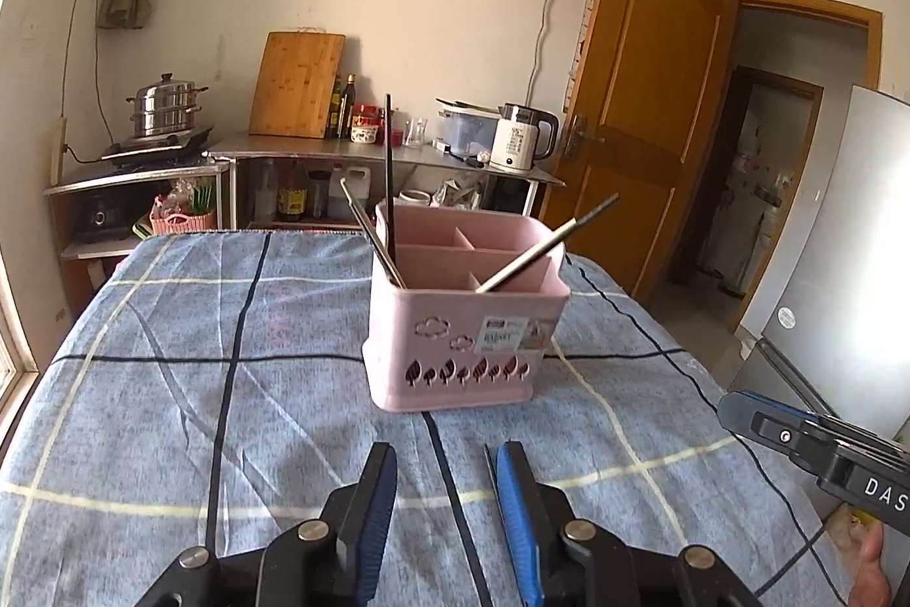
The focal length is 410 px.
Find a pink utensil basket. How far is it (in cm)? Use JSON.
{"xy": [442, 344], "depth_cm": 30.4}
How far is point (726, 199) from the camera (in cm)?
272.8
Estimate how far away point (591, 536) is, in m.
0.07
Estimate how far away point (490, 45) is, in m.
1.34
